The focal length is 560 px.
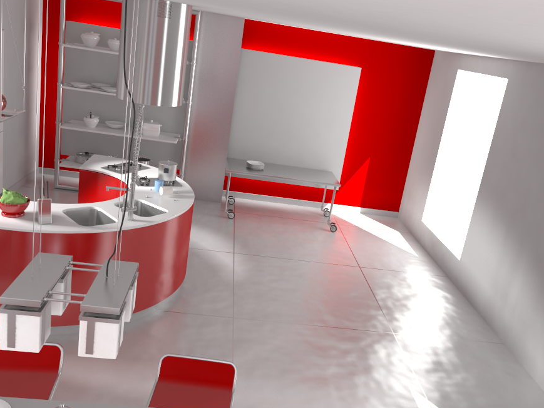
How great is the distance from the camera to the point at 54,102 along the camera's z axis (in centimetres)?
794

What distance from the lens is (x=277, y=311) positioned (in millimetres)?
5222

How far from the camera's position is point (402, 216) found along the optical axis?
8.57 metres

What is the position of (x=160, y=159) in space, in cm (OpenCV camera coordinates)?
(-159, -64, 797)

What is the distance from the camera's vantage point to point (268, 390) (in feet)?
13.3

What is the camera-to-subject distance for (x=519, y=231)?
17.2ft

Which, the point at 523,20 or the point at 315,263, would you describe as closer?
the point at 523,20

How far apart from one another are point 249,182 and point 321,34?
241 centimetres

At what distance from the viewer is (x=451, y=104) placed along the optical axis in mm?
7272

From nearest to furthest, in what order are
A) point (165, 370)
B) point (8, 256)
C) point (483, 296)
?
point (165, 370)
point (8, 256)
point (483, 296)

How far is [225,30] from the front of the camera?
7.42 meters

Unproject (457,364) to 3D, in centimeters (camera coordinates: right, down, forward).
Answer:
(161, 140, 478)

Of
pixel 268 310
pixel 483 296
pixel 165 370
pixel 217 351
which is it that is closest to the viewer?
pixel 165 370

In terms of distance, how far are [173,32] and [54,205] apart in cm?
190

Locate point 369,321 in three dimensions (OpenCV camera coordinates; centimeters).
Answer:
(94, 113, 530)

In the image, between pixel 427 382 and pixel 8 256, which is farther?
pixel 427 382

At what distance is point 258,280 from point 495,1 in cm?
495

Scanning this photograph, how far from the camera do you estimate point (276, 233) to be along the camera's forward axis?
23.9ft

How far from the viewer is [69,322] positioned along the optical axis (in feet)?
14.2

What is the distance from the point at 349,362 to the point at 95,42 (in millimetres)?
5058

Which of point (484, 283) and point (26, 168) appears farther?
point (26, 168)

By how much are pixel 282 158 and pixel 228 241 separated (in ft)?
6.15

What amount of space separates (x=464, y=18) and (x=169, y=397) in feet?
6.96
